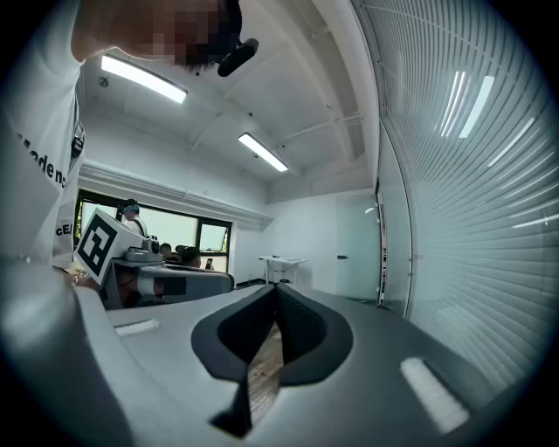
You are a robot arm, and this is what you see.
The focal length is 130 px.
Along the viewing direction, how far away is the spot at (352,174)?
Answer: 286.8 centimetres
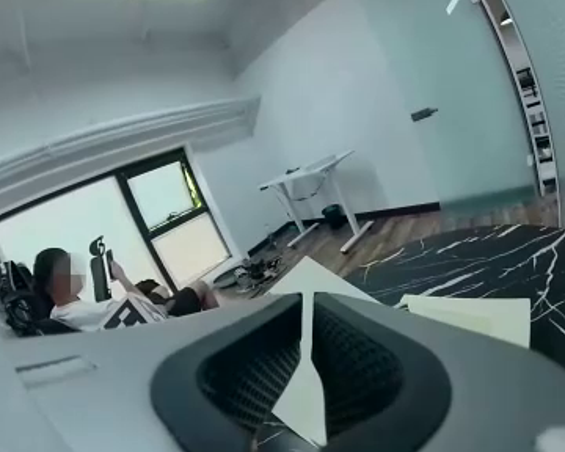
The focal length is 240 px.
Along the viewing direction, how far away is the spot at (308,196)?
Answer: 319.6 centimetres
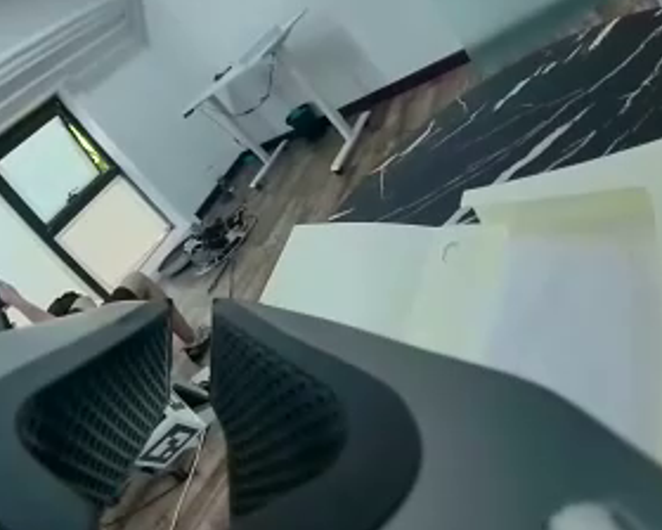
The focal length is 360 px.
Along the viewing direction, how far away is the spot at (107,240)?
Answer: 275.9 centimetres
